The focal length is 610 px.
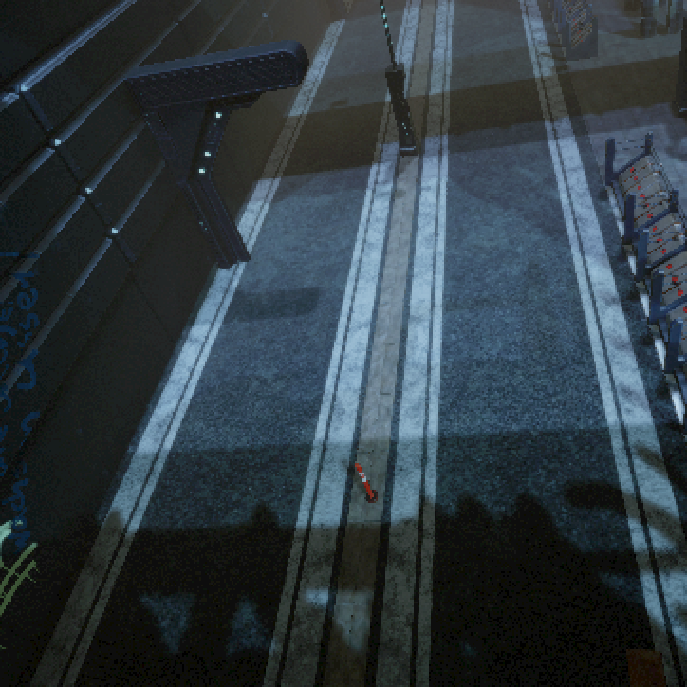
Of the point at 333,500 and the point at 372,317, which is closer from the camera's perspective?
the point at 333,500

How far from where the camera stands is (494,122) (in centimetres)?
1736

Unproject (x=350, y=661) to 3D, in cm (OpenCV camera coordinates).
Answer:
(14, 417, 839)

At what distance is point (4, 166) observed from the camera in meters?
9.45

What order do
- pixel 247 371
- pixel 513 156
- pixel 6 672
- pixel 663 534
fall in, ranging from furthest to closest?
pixel 513 156 > pixel 247 371 > pixel 6 672 > pixel 663 534

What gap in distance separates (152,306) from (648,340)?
985cm

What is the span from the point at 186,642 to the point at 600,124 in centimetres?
1539

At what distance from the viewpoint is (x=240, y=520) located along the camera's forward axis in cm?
1039

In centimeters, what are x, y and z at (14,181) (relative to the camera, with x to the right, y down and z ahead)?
(-495, -251, 971)

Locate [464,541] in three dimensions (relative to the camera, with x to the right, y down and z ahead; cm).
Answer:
(182, 290, 903)

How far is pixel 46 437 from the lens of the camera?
33.7 ft

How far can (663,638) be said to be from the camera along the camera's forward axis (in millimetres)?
7431

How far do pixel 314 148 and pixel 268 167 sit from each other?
1557mm

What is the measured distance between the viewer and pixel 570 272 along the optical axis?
40.1 ft

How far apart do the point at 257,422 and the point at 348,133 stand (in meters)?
11.2

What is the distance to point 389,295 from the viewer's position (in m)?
13.2

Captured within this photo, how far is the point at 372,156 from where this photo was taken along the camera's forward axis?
17.7 meters

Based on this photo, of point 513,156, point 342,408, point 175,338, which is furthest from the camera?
point 513,156

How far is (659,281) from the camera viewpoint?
9931 millimetres

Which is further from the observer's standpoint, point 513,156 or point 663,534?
point 513,156

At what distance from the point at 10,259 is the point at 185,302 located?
5064mm

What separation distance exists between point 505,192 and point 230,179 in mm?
7548

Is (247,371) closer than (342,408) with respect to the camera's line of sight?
No
